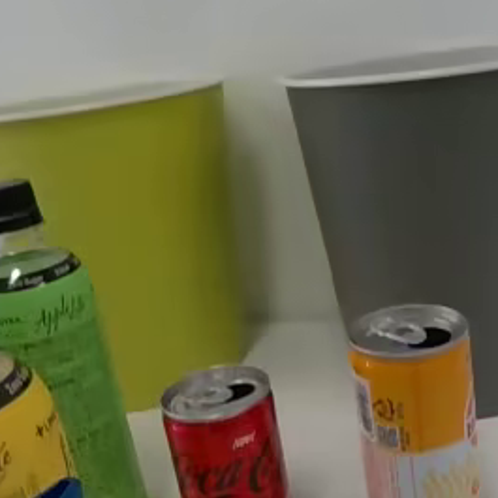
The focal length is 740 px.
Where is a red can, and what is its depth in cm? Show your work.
Location: (226, 446)
Endpoints: (181, 492), (284, 471)
Apparent span = √((284 − 181)² + (492 − 471)²) = 105 px
True span ≈ 4.8 cm
Distance from the camera = focal length × true span / apparent span = 740 × 4.8 / 105 = 33.8 cm
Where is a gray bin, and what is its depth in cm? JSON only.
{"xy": [476, 186], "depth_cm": 43.1}
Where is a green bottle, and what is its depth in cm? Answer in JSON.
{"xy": [29, 299], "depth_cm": 34.7}
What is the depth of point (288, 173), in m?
0.65
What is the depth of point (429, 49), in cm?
58.6
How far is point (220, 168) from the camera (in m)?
0.56
